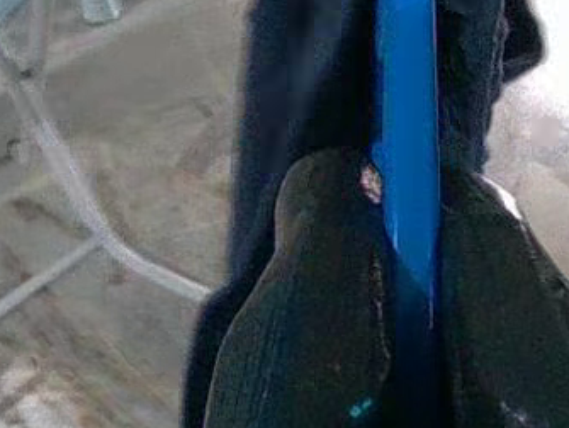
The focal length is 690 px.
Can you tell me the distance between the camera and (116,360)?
973mm

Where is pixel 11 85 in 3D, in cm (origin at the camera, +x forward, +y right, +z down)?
(86.0, -32.8, -15.7)

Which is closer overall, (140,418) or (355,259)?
(355,259)

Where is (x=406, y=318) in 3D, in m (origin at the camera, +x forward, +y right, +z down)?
(0.070, 0.012, 0.010)

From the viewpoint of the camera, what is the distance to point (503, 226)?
7.0 cm

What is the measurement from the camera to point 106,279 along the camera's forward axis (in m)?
1.06

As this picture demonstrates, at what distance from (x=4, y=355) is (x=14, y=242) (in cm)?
20.3

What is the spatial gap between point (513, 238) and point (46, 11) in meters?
0.82

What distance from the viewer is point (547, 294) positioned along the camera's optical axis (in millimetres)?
64

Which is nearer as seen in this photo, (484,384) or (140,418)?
(484,384)

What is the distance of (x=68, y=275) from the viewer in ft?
3.51

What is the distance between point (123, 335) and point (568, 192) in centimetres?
78.8

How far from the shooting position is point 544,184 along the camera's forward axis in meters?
1.23

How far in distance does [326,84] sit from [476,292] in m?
0.06

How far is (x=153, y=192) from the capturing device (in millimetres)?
1194

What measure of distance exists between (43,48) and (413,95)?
845 millimetres

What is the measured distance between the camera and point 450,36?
0.335ft

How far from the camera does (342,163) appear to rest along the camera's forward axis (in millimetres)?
83

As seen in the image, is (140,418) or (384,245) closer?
(384,245)

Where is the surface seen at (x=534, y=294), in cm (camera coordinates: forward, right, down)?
(6.4, 2.3, 0.7)
